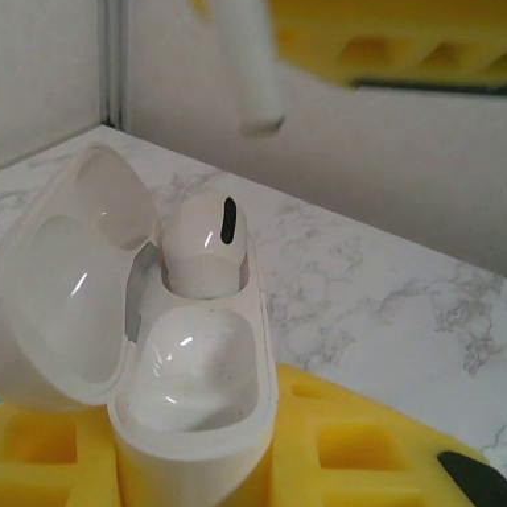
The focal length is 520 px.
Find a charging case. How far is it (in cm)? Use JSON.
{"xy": [75, 324], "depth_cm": 6.5}
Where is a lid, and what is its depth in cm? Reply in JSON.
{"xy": [42, 320], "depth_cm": 6.1}
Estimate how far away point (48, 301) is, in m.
0.06
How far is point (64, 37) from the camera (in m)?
0.77
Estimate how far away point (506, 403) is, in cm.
44.6
